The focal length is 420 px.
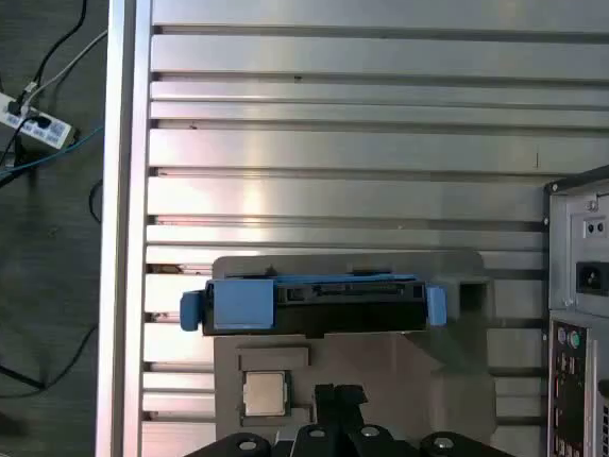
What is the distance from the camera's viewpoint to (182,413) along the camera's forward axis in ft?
1.11

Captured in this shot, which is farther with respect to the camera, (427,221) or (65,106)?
(65,106)

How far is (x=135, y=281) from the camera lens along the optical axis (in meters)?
0.34

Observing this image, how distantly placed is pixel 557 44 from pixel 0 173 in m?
1.30

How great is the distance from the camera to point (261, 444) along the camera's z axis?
0.349 ft

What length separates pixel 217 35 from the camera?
358mm

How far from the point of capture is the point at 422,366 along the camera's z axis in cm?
32.9

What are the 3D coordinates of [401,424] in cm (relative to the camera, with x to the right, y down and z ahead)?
(7.6, 15.4, 32.5)

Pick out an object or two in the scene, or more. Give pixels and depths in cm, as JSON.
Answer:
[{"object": "ribbed aluminium table", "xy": [343, 142], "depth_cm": 35.1}, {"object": "grey plastic fixture", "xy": [396, 377], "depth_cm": 32.8}, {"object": "small square silver processor chip", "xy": [266, 391], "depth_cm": 31.9}]

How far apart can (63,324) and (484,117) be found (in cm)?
121.4

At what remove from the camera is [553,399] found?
0.32 metres

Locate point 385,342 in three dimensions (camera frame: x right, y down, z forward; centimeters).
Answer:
(6.4, 9.0, 32.9)

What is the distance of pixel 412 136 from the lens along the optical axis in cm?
35.0

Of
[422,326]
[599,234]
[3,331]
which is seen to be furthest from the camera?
[3,331]

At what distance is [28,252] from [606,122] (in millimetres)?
1329

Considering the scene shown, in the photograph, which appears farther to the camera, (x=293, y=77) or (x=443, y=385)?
(x=293, y=77)

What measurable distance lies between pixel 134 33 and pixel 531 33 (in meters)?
0.34

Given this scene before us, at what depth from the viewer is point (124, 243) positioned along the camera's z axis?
35.2 centimetres
